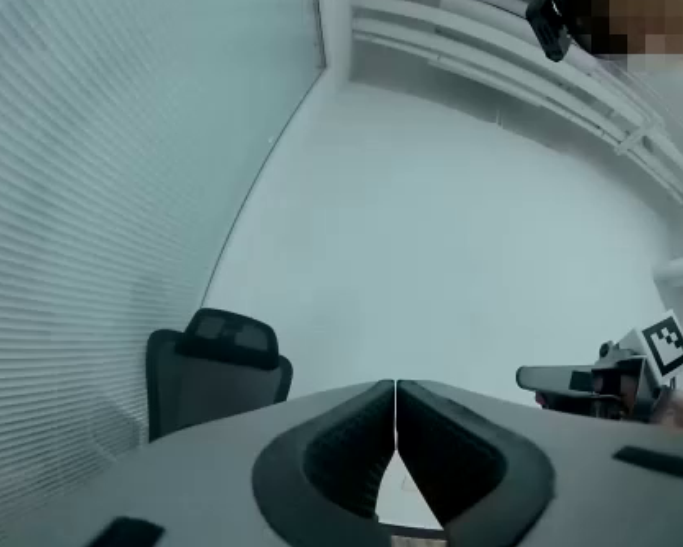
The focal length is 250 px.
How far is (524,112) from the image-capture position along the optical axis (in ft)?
4.386

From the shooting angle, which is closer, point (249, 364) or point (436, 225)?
point (249, 364)

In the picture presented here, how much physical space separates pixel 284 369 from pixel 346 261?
581mm

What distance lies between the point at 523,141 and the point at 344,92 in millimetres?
1313

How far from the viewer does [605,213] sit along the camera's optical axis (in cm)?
113.6

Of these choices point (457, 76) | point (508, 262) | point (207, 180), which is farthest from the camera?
point (457, 76)

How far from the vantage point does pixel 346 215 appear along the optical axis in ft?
4.249

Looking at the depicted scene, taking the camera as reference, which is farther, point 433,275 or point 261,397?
point 433,275

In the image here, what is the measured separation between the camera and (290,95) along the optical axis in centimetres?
105.7

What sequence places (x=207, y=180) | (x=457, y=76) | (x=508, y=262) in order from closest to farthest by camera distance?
(x=207, y=180) → (x=508, y=262) → (x=457, y=76)

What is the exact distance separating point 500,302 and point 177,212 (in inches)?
57.84

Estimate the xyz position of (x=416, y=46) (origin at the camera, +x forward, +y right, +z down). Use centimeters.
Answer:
(113.3, 40.0, -141.1)

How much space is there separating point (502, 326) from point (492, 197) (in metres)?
0.761

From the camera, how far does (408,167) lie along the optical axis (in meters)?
1.319

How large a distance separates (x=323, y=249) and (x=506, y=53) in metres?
1.630

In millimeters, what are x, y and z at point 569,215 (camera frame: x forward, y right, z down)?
(1168, 1474, -375)

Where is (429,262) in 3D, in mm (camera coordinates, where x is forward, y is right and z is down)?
(1208, 451, -53)

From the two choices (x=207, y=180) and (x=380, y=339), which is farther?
(x=380, y=339)

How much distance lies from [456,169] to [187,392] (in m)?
1.654

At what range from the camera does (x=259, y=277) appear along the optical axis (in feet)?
4.164

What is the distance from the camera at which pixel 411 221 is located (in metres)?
1.257

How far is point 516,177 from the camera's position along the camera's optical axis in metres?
1.249

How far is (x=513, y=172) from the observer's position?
1.256m
